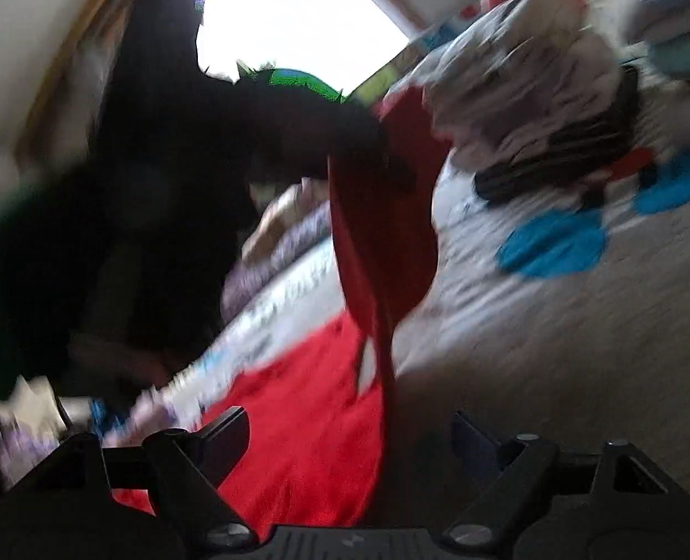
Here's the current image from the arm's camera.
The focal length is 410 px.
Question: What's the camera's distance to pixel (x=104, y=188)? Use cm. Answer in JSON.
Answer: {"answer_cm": 11.7}

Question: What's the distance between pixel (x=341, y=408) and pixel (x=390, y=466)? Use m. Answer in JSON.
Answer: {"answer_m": 0.087}

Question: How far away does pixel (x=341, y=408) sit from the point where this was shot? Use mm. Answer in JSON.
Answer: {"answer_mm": 259}

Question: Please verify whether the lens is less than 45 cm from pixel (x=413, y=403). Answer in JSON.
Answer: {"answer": true}

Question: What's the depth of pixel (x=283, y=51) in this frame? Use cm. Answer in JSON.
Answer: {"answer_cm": 176.9}

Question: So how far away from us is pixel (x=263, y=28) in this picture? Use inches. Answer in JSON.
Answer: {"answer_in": 68.3}

